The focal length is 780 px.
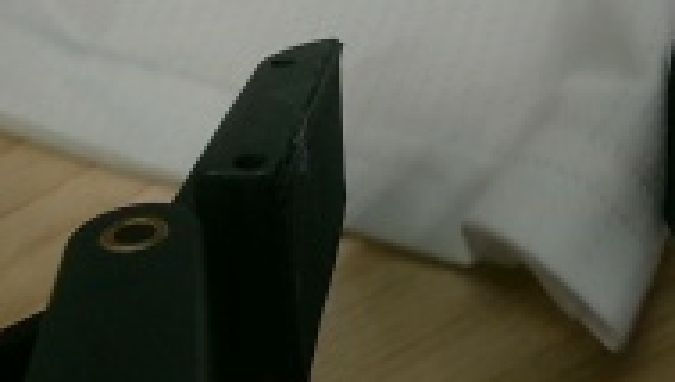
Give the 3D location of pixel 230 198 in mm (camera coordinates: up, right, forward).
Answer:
(0, -10, 76)

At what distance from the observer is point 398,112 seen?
122 mm

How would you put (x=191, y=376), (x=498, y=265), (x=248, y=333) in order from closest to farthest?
1. (x=191, y=376)
2. (x=248, y=333)
3. (x=498, y=265)

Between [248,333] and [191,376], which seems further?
[248,333]

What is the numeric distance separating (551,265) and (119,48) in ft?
0.284

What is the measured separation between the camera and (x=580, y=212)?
0.087 meters

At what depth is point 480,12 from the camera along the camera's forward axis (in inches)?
4.86

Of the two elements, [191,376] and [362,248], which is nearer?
[191,376]

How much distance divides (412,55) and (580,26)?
0.027 meters

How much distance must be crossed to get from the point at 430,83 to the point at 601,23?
2.9cm

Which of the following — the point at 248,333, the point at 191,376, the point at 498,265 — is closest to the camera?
the point at 191,376

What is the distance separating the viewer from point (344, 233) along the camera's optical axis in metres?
0.118

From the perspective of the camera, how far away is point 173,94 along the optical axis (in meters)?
0.132

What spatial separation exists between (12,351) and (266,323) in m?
0.022

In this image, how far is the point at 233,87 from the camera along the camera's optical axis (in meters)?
0.130

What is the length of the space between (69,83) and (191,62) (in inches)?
0.84

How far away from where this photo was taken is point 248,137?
82mm

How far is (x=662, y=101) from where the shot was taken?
0.302ft

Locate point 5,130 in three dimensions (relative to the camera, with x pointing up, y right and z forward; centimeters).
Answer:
(1.1, -5.5, 13.7)

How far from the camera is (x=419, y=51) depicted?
0.124 metres

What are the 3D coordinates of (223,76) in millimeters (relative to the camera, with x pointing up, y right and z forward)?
(19, -18, 131)
